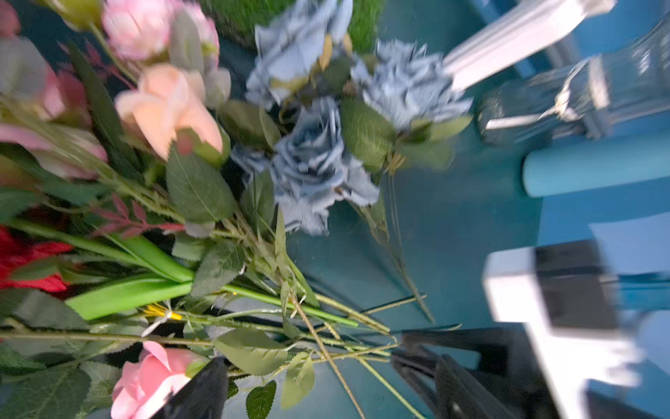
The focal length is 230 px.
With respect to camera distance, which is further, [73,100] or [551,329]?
[73,100]

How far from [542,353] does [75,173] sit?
26.9cm

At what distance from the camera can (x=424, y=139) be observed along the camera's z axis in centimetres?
16.0

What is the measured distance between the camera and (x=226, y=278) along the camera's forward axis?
17.9cm

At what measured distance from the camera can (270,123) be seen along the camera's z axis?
203 mm

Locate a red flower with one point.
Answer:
(25, 261)

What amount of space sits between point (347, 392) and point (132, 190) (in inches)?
12.20

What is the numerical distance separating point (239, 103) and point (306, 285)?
0.161 m

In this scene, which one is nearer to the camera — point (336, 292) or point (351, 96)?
point (351, 96)

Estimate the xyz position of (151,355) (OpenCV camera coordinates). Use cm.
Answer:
(-12.6, 8.4, 16.5)

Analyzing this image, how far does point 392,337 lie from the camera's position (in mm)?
340

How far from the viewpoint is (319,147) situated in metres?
0.178

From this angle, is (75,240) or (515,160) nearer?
(75,240)

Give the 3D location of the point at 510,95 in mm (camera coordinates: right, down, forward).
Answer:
(296, -204, 385)

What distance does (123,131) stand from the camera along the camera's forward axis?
138 millimetres

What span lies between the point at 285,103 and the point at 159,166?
10.8cm

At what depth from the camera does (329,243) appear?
28.3 centimetres

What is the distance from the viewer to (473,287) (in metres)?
0.447
